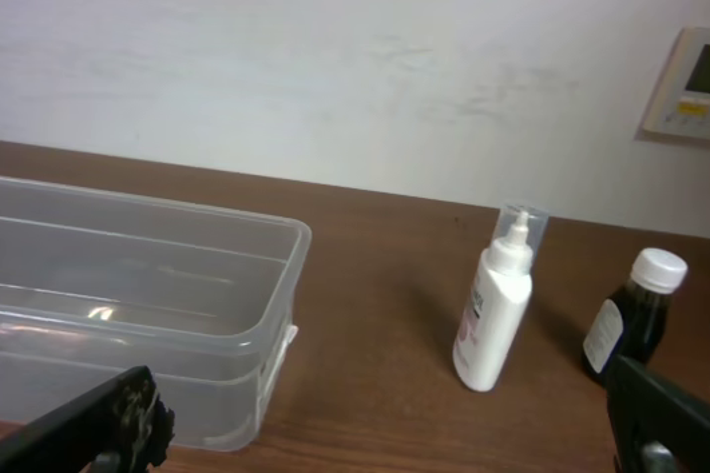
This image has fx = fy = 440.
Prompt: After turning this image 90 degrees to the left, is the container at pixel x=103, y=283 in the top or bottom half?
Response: bottom

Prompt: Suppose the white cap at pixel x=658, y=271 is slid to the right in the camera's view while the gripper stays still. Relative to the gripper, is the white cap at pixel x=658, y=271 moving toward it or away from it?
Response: away from it

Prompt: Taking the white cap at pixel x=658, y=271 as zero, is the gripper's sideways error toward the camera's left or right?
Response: left

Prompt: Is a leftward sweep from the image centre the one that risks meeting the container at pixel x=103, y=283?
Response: yes

